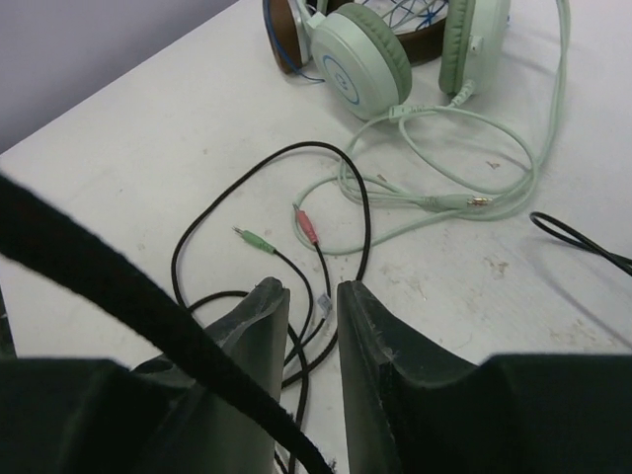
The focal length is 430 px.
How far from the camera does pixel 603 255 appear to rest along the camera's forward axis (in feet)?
0.951

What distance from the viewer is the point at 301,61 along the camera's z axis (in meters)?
0.471

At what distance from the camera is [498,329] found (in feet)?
0.939

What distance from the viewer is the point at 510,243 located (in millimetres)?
316

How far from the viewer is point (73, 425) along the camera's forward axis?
0.031 m

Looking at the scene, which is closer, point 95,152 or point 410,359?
point 410,359

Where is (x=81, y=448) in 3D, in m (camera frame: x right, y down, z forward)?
(-0.017, 0.015, 0.030)

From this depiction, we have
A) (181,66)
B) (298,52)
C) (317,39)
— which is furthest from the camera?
(181,66)

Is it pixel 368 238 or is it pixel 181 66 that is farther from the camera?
pixel 181 66

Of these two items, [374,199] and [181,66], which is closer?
[374,199]

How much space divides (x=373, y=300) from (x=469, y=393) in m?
0.083

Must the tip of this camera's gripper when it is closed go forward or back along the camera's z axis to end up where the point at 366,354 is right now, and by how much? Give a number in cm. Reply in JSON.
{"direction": "back", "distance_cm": 6.7}

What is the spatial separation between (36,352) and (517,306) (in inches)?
15.55

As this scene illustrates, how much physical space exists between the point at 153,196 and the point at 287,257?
0.173 m

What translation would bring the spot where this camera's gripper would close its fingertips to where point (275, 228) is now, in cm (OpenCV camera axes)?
(-3.4, -2.5, 22.9)

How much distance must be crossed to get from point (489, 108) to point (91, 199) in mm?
412

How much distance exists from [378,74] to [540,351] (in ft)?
0.773

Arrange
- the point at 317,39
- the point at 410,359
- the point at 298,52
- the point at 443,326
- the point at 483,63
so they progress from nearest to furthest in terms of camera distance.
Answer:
1. the point at 410,359
2. the point at 443,326
3. the point at 483,63
4. the point at 317,39
5. the point at 298,52

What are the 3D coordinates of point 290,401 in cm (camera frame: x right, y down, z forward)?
(-1.7, 11.3, 29.5)

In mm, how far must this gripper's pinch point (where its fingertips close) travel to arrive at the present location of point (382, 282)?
184

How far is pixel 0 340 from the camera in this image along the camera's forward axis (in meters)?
0.394

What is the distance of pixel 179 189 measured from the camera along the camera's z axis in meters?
0.435

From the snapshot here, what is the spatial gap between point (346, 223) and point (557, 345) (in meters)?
0.177

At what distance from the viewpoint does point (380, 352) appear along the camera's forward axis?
8.2 centimetres

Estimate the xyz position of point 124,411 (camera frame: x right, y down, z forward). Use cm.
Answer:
(-1.6, 1.5, 3.7)

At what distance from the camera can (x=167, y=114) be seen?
19.91 inches

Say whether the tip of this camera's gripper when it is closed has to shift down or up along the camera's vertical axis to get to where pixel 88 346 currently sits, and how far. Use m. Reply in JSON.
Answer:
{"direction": "down", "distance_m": 0.074}
